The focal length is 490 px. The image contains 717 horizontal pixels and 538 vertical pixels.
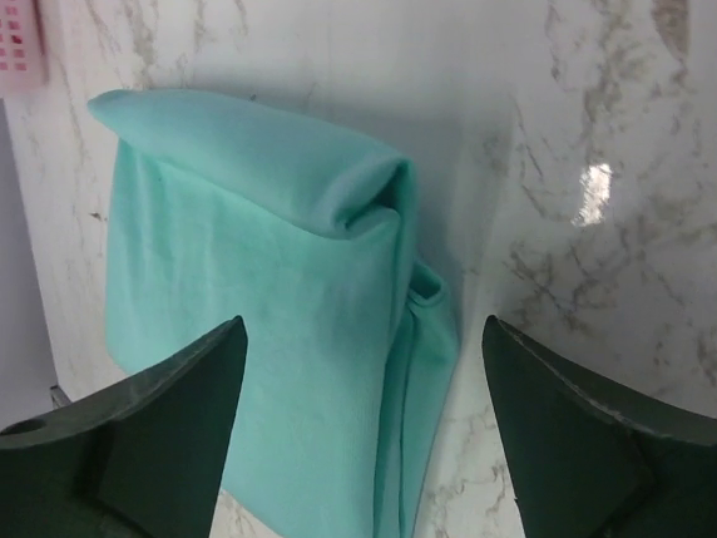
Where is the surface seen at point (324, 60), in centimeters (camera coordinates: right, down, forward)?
(-1.3, -7.8, 18.2)

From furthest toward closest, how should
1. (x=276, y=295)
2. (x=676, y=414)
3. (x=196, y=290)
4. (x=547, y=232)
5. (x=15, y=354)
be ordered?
(x=15, y=354)
(x=196, y=290)
(x=276, y=295)
(x=547, y=232)
(x=676, y=414)

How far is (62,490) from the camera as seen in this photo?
0.06 meters

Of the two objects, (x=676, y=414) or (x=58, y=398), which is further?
(x=58, y=398)

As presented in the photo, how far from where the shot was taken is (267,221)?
18.4 centimetres

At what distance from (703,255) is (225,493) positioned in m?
0.32

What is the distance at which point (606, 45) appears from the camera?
0.370ft

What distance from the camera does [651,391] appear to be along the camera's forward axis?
121 mm

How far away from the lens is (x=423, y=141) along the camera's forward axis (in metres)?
0.16

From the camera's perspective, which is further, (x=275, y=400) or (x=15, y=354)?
(x=15, y=354)

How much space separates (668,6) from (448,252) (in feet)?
0.28

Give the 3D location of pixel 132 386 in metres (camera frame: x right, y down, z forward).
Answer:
(-0.044, 0.023, 0.096)

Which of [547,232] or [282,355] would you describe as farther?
[282,355]

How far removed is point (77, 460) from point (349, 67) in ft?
0.49

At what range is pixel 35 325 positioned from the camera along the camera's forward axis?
27.76 inches

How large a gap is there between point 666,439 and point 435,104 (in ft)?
0.38

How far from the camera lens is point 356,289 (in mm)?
151

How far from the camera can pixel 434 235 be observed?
0.527ft

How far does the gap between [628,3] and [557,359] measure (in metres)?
0.08

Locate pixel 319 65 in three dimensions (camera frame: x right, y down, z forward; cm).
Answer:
(-1.5, -7.7, 18.4)

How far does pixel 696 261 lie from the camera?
10.8cm

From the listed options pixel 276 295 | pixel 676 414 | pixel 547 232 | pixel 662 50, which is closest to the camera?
pixel 676 414

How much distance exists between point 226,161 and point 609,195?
0.384ft
